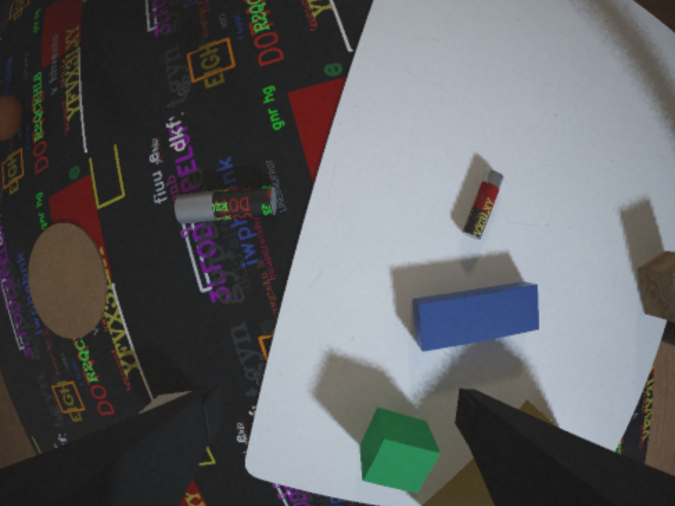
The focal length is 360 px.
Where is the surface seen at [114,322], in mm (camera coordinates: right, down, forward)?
(-187, 55, 259)

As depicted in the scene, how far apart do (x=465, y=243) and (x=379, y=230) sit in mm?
64

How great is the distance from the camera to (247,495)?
0.863 feet

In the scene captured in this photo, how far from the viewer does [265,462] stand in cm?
25.9

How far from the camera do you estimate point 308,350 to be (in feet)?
0.835

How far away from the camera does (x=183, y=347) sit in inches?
10.17

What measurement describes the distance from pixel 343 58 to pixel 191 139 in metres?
0.130

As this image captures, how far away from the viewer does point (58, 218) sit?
25.6cm

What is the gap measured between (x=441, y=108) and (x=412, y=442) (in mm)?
237

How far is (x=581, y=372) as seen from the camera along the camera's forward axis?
25.3cm

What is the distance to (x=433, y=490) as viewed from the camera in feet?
0.847

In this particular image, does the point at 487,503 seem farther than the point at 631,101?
No

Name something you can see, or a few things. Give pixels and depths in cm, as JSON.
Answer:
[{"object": "block", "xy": [397, 451], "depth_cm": 20.8}, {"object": "ball", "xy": [3, 118], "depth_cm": 21.8}, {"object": "cube", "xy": [671, 284], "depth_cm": 20.6}, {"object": "battery", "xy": [483, 204], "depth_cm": 23.5}, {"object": "coaster", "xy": [68, 280], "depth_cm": 25.4}]

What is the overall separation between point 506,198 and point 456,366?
5.20 inches

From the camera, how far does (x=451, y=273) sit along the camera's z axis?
251 mm

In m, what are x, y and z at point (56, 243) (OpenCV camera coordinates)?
(-0.249, -0.013, 0.253)

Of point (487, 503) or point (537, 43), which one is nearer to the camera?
point (487, 503)
